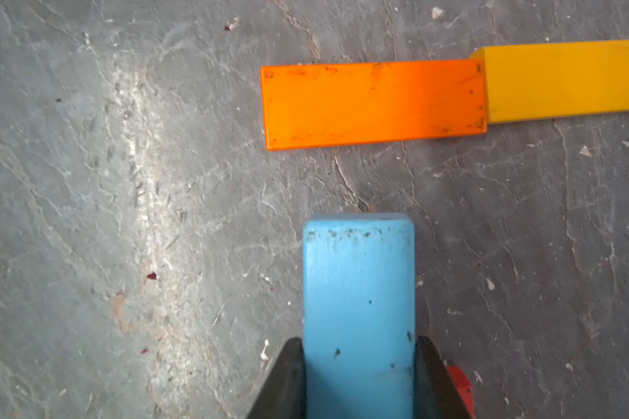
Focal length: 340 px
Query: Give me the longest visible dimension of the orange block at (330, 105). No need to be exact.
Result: Approx. 4 inches.
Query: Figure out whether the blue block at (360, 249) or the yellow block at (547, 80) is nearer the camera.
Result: The blue block.
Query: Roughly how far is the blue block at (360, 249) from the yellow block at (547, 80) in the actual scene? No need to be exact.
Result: Approx. 4 inches.
